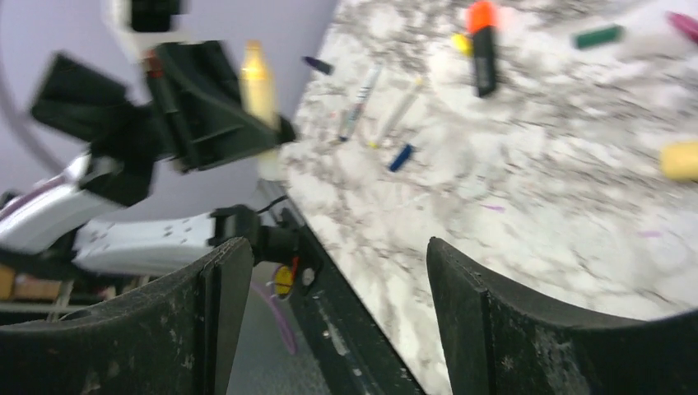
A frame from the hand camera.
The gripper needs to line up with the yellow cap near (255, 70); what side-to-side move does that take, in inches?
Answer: 2.4 inches left
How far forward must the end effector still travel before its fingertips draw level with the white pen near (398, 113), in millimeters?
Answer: 316 millimeters
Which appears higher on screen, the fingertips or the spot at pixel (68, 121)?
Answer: the spot at pixel (68, 121)
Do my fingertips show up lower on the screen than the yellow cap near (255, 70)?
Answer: yes
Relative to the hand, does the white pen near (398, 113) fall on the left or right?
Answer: right
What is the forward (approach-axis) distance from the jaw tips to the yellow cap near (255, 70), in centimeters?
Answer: 14.6 centimeters
